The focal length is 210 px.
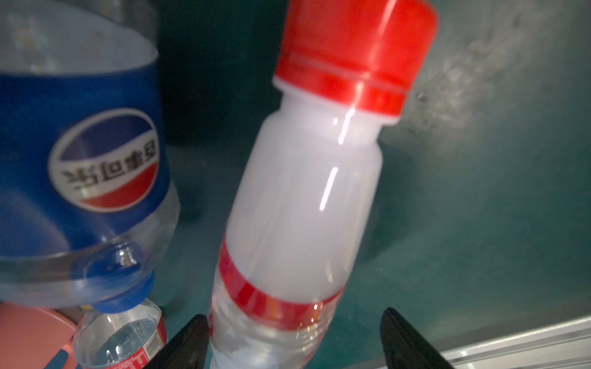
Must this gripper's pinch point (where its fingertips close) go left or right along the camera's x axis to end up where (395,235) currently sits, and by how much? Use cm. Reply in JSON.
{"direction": "right", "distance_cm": 5.0}

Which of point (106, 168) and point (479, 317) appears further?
point (479, 317)

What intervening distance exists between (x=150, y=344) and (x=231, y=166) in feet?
0.602

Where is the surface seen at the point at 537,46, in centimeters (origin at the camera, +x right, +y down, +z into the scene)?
(6.3, -3.8, 5.4)

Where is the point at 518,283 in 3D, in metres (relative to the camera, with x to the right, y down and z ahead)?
(0.111, 0.036, 0.101)

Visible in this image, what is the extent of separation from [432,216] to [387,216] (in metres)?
0.018

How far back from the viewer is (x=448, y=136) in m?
0.070

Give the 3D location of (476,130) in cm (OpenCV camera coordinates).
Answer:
(6.0, -2.2, 6.7)

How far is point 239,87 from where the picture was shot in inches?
2.91

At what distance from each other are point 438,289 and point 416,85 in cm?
10.4

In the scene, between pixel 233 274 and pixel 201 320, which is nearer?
pixel 233 274

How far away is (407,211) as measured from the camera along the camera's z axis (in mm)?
90

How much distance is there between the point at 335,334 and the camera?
17.0 cm

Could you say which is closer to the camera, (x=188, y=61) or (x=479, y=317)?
(x=188, y=61)

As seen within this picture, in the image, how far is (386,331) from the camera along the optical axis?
0.085 m

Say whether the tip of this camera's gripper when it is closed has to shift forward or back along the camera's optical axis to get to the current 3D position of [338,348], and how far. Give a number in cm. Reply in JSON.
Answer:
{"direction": "forward", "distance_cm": 9.2}

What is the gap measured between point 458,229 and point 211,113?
113 mm

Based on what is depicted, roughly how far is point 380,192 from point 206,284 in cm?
14.5

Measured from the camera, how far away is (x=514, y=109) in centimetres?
6.2

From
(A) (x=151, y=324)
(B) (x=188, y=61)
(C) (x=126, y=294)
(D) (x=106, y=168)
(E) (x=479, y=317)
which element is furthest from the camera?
(A) (x=151, y=324)

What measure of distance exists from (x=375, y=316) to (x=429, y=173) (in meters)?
0.106

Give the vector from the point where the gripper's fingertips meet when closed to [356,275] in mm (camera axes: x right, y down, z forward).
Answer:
(39, -11, 28)

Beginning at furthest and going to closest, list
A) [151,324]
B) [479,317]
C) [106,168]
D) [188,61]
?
[151,324], [479,317], [188,61], [106,168]

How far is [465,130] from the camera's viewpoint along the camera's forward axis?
0.222ft

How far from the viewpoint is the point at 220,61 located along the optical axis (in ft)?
0.231

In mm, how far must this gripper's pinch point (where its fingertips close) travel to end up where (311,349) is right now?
20

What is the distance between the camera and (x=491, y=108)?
6.3 centimetres
